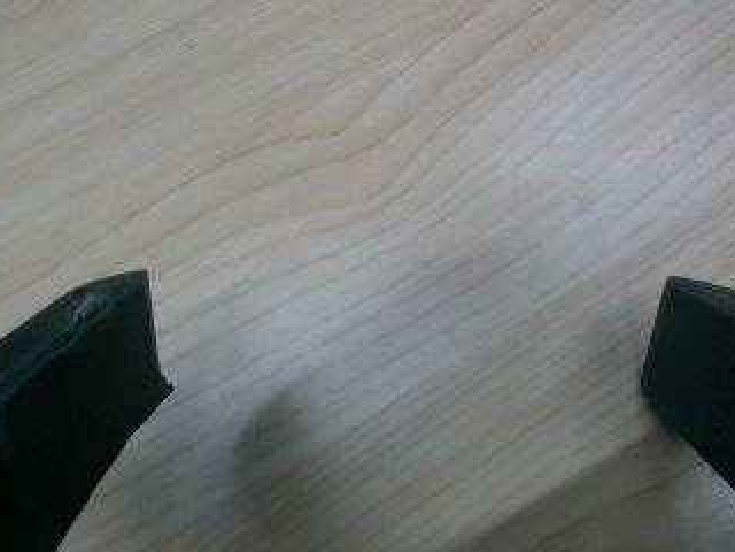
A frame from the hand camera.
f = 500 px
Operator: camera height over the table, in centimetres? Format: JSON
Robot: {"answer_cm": 10.6}
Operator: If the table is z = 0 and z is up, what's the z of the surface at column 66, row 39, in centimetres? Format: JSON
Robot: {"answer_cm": 0.0}
